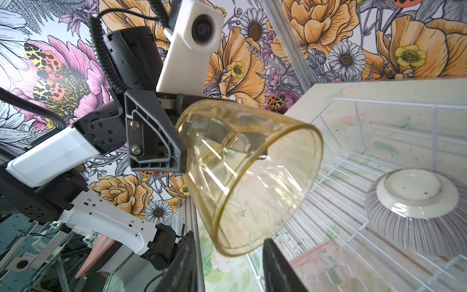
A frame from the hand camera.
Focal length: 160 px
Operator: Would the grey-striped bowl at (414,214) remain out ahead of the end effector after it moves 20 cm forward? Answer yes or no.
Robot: no
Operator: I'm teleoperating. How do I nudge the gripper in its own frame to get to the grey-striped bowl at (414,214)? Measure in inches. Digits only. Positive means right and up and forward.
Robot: +8.8, -2.3, +3.1
